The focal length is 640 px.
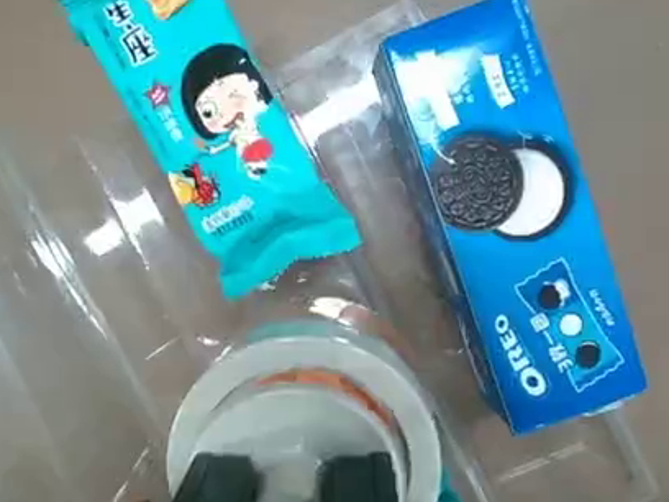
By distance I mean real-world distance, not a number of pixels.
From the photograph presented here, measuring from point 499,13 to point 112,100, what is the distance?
0.202 m

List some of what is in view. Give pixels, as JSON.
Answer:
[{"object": "glass cookie jar", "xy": [418, 435]}]

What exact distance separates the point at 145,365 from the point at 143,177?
103 millimetres

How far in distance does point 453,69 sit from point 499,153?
3.8 centimetres

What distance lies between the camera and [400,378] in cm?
17.0

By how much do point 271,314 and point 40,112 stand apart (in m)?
0.164

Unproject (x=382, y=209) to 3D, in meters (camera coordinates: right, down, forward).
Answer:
(0.026, -0.022, 0.343)

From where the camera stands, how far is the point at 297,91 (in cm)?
33.9

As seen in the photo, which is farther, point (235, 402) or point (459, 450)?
point (459, 450)

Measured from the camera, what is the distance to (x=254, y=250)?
22.9 cm

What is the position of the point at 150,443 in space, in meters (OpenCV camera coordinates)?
(-0.105, 0.110, 0.354)

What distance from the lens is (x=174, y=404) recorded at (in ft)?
1.156

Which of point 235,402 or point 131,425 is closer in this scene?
point 235,402

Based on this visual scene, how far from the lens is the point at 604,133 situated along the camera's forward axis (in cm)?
34.1

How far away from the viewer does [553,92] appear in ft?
0.846

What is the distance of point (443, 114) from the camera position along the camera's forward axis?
0.259m

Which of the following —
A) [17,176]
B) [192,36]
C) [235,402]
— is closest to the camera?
[235,402]

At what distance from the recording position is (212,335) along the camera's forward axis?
349mm
